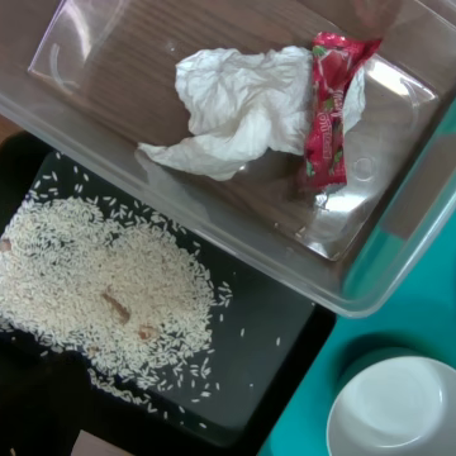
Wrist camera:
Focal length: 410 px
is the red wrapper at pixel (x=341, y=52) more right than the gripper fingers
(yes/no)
yes
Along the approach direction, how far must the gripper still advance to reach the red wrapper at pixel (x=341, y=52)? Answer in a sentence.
Moving straight along its axis, the tool tip reaches the level of the red wrapper at pixel (x=341, y=52) after 25.0 cm.
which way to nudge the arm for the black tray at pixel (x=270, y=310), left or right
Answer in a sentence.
Horizontally, the black tray at pixel (x=270, y=310) is offset from the gripper to the left.
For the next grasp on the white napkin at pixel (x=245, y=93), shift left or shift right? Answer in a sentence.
Compared with the jaws, the white napkin at pixel (x=245, y=93) is off to the left.
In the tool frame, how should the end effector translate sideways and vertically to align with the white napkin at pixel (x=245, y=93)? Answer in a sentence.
Aligning the claw with the white napkin at pixel (x=245, y=93) in the tool frame takes 3.0 cm to the left and 3.2 cm up.
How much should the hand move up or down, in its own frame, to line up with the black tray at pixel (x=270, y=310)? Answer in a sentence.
The TCP, moving up or down in the gripper frame to center on the black tray at pixel (x=270, y=310), needs to go 13.9 cm down.
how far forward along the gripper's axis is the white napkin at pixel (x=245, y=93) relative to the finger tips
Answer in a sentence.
The approach depth from the fingertips to the white napkin at pixel (x=245, y=93) is about 22.8 cm.
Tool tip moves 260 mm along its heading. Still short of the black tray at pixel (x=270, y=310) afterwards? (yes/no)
no
